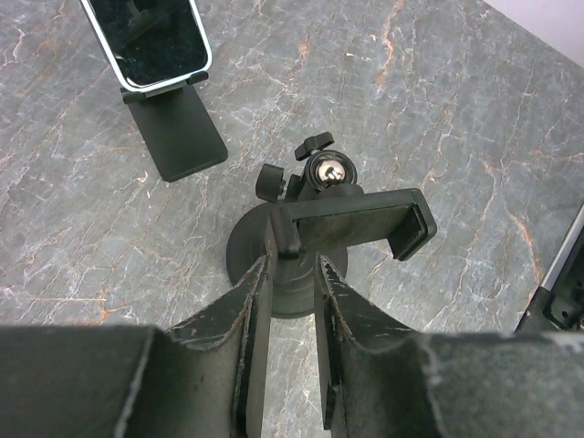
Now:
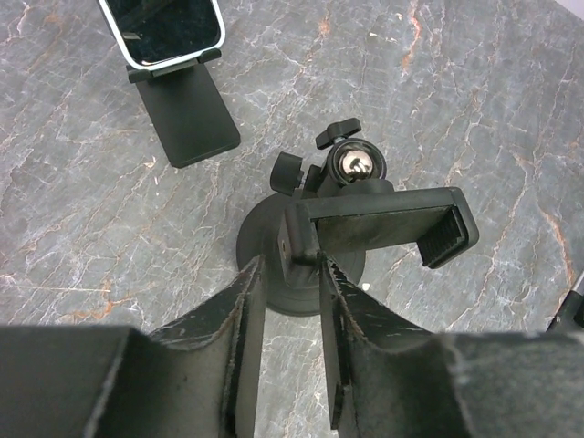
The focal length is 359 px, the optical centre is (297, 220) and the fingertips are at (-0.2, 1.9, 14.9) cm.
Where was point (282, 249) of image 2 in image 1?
[269, 248]
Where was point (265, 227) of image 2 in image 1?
[253, 235]
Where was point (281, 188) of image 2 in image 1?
[265, 196]
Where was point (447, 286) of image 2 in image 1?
[425, 285]
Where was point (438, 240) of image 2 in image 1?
[404, 234]
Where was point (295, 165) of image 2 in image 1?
[277, 175]
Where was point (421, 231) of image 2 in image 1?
[389, 228]
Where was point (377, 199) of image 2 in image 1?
[348, 200]
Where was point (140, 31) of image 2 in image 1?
[134, 57]
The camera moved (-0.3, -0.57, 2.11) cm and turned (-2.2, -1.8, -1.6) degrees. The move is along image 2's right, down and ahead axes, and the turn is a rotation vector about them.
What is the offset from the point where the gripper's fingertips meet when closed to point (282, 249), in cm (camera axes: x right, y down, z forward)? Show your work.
Same point in image 1: (269, 248)
Lens distortion: small
Without the rotation = (269, 248) rotated by (2.2, 1.8, 1.6) degrees = (280, 233)
Shift in y = 233 − 249 = -16 px
Pixels from centre = 233 − 220 = 13 px
Depth = (focal length × move down − pixels from centre × move ahead) ÷ shift = (359 × (-0.57) − 13 × 2.11) ÷ (-16) = (-204.63 − 27.43) ÷ (-16) = -232.06 ÷ (-16) = 14.5 cm
Right of the camera = (x − centre x) × depth ÷ focal length = (282 − 297) × 14.5 ÷ 359 = -0.6 cm
Down from the camera = (y − centre y) × depth ÷ focal length = (249 − 220) × 14.5 ÷ 359 = 1.2 cm
From the fingertips = (right, down, depth) − fingertips = (-0.6, 1.2, 14.5) − (-0.2, 1.9, 14.9) = (-0.4, -0.7, -0.4) cm
Would closing now pinch that exact spot? yes
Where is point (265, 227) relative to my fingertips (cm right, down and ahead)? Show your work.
Same point in image 1: (253, 235)
Lens distortion: small
Without the rotation = (253, 235) rotated by (2.2, 1.8, 1.6) degrees = (264, 220)
Shift in y = 220 − 227 = -7 px, too small to triangulate
Depth by eye ≈ 30.8 cm
Right of the camera = (x − centre x) × depth ÷ focal length = (265 − 297) × 30.8 ÷ 359 = -2.7 cm
Down from the camera = (y − centre y) × depth ÷ focal length = (227 − 220) × 30.8 ÷ 359 = 0.6 cm
From the fingertips = (right, down, depth) − fingertips = (-2.7, 0.6, 30.8) − (-0.2, 1.9, 14.9) = (-2.5, -1.3, 15.9) cm
Would closing now pinch that exact spot? no
